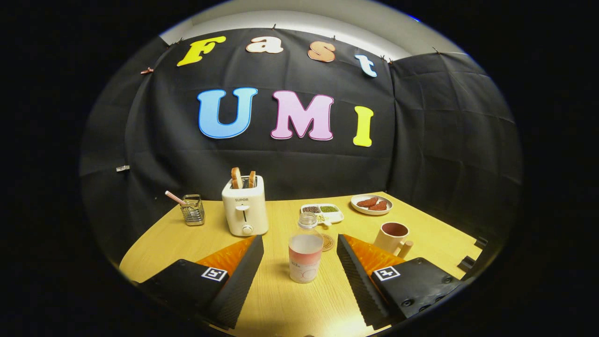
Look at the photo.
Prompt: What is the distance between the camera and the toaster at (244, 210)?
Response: ~14.9 inches

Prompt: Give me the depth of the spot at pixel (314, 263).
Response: ~8.6 inches

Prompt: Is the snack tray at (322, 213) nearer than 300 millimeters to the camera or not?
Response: no

